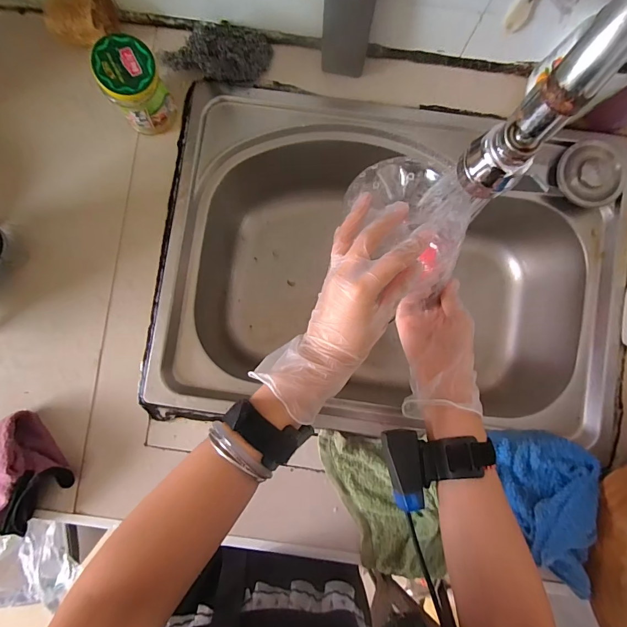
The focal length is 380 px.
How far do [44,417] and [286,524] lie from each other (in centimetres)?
32.7

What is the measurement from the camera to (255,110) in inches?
19.33

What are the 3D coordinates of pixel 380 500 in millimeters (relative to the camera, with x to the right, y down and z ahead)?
(82, 229, 465)

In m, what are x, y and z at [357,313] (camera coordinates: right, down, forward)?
(0.034, 0.000, 0.294)

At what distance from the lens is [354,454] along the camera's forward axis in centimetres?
46.6

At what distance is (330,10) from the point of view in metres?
0.41

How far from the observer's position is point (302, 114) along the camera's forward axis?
49.5 cm

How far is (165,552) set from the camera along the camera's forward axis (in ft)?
0.81

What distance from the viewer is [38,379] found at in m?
0.48

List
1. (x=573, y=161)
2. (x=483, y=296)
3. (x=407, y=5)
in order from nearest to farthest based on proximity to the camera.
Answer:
(x=407, y=5)
(x=573, y=161)
(x=483, y=296)

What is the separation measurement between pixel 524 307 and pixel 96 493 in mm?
671

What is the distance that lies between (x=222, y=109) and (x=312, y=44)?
152mm

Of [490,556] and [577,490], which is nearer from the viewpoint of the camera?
[490,556]

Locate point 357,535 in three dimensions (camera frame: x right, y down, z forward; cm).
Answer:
(5.3, 27.1, 46.3)

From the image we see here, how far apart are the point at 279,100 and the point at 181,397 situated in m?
0.40

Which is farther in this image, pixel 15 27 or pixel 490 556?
pixel 15 27

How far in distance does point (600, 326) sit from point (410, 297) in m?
0.27

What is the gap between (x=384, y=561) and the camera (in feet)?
1.50

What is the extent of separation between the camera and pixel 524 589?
302mm

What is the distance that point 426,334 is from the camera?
1.324 feet

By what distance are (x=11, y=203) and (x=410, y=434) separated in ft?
1.92

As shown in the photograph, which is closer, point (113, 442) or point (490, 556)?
point (490, 556)

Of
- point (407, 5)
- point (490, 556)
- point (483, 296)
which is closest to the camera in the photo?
point (490, 556)
